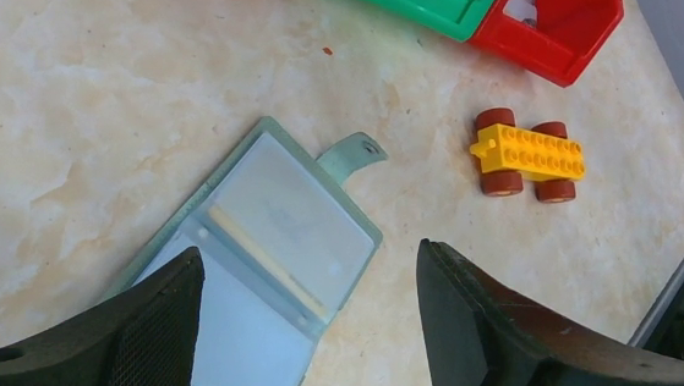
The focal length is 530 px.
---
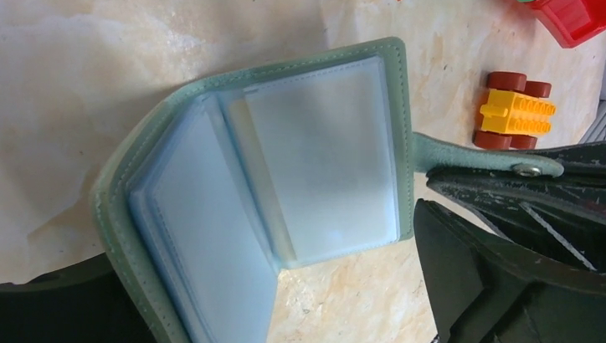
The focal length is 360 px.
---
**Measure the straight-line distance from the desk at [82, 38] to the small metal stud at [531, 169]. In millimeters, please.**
The desk at [82, 38] and the small metal stud at [531, 169] are 162 mm apart.

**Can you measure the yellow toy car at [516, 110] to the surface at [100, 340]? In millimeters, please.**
The surface at [100, 340] lies at a distance from the yellow toy car at [516, 110] of about 295 mm.

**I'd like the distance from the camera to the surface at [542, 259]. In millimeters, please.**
From the lens, the surface at [542, 259] is about 84 mm away.

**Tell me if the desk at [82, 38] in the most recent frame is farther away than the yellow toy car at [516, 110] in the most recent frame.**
no

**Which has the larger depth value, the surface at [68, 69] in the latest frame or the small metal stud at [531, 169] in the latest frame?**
Comparing how far the surface at [68, 69] in the latest frame and the small metal stud at [531, 169] in the latest frame are from the camera, the farther is the small metal stud at [531, 169] in the latest frame.

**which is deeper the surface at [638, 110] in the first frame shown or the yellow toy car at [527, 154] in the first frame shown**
Of the surface at [638, 110] in the first frame shown and the yellow toy car at [527, 154] in the first frame shown, the camera is farther from the surface at [638, 110] in the first frame shown.

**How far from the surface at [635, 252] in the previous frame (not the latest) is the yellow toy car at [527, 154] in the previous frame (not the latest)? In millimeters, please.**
The distance separating the yellow toy car at [527, 154] in the previous frame (not the latest) and the surface at [635, 252] in the previous frame (not the latest) is roughly 200 mm.

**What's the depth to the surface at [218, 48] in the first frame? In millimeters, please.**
The distance between the lens and the surface at [218, 48] in the first frame is 296 mm.

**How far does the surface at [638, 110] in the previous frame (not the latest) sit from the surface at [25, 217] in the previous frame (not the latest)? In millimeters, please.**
The surface at [25, 217] in the previous frame (not the latest) and the surface at [638, 110] in the previous frame (not the latest) sit about 572 mm from each other.

